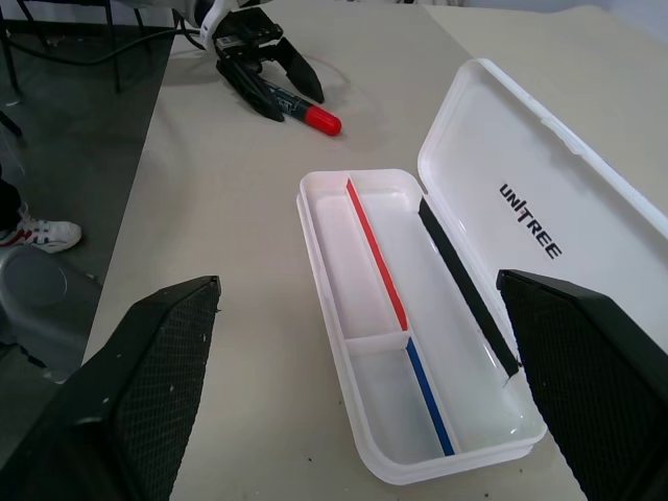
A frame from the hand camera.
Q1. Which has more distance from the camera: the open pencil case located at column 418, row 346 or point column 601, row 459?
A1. The open pencil case located at column 418, row 346 is farther.

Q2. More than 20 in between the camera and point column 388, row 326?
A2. no

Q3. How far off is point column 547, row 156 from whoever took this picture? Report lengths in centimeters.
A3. The camera is 19.6 cm from point column 547, row 156.

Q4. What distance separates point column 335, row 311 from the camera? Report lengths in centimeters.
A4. That's 21.5 cm.

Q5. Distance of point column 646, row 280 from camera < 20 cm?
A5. yes

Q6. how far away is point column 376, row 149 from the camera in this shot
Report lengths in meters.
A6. Maybe 0.349 m.

